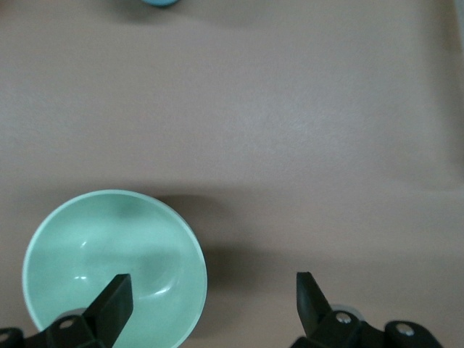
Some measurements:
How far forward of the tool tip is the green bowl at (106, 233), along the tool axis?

8.7 centimeters ahead.

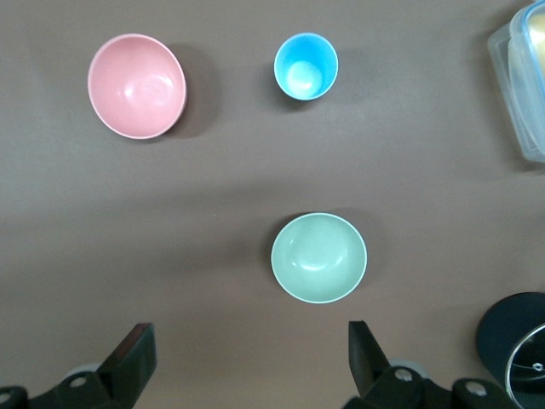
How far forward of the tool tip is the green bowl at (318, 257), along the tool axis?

34.7 centimeters ahead.

